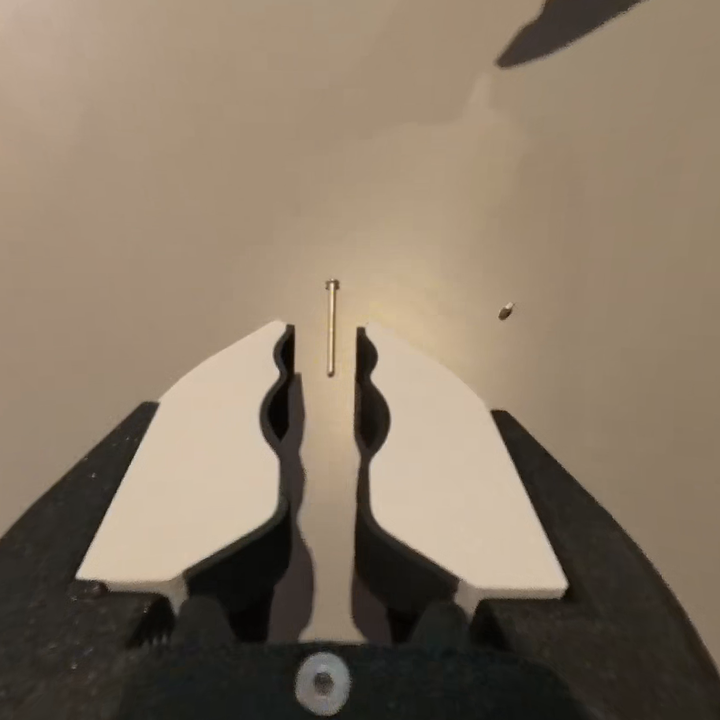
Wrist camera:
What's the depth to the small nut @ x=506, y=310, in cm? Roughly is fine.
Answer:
17 centimetres
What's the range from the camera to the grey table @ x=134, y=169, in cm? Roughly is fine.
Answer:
19 centimetres
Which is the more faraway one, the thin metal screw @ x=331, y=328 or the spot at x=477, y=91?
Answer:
the spot at x=477, y=91
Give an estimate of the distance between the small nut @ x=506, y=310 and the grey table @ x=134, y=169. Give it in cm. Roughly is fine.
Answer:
16 centimetres
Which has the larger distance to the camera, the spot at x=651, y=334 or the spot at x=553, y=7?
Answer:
the spot at x=553, y=7
